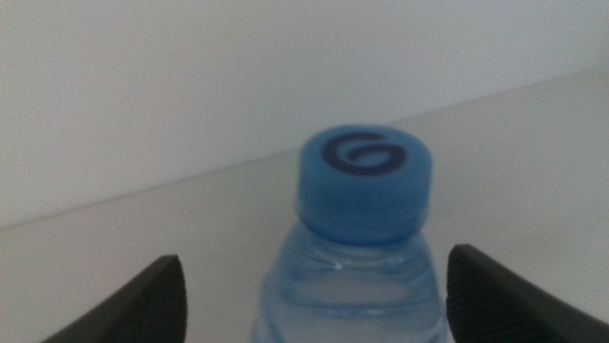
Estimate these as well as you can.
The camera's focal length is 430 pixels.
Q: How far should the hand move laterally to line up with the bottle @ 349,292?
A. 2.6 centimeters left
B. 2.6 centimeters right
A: B
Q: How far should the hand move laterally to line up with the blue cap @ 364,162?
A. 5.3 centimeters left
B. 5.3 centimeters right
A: B
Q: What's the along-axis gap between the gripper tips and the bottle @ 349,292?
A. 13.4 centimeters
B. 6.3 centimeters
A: A
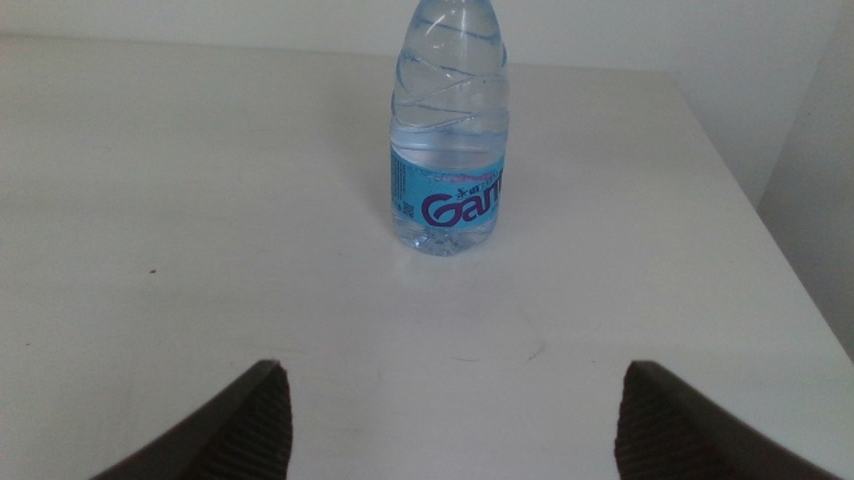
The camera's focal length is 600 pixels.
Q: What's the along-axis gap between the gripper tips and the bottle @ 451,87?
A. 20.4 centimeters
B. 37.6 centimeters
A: A
